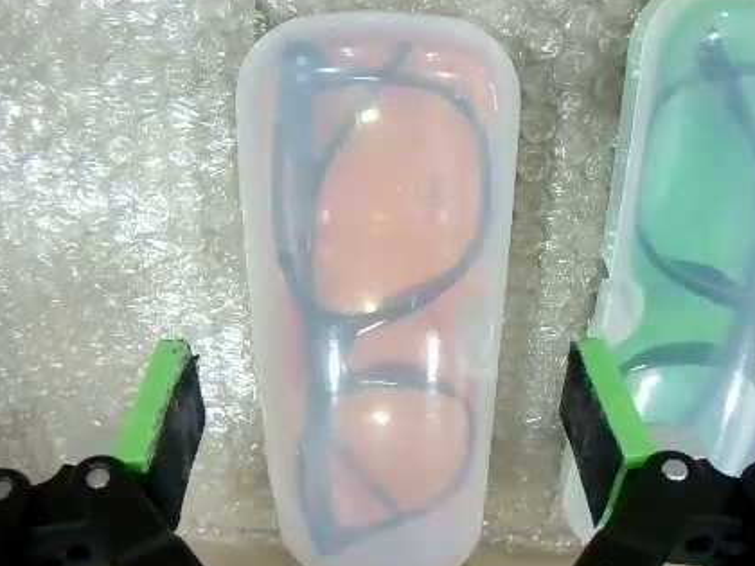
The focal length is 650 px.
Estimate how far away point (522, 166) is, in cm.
15.8
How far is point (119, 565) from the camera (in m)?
0.071
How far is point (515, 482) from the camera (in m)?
0.188
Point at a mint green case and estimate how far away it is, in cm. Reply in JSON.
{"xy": [743, 198], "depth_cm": 13.7}
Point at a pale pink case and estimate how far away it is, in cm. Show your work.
Position in the image: (374, 290)
Edge pixels: (250, 299), (504, 299)
Apparent span = 504 - 250 = 254 px
Real span ~ 6.6 cm
Distance from the camera = focal length * real span / apparent span = 650 * 6.6 / 254 = 16.9 cm
